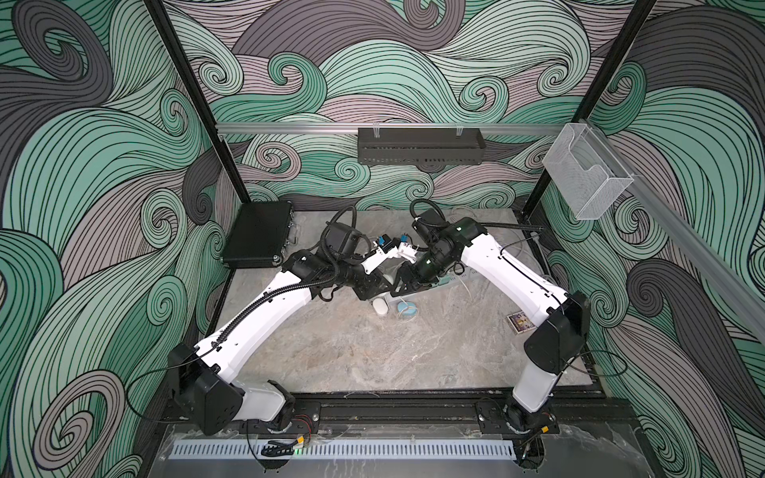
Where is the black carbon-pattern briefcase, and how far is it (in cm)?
(259, 233), 109.0 cm
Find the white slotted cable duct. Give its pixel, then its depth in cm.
(503, 447), 71.2 cm
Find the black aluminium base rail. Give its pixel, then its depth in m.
(488, 413), 0.751 m
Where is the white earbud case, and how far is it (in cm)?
(380, 306), 93.4 cm
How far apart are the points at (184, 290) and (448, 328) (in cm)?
80.2
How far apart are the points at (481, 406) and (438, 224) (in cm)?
50.6
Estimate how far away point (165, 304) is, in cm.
76.9
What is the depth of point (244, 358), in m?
0.437
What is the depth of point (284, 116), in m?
0.962
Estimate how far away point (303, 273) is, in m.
0.511
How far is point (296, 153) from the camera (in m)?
1.068
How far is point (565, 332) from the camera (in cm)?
43.8
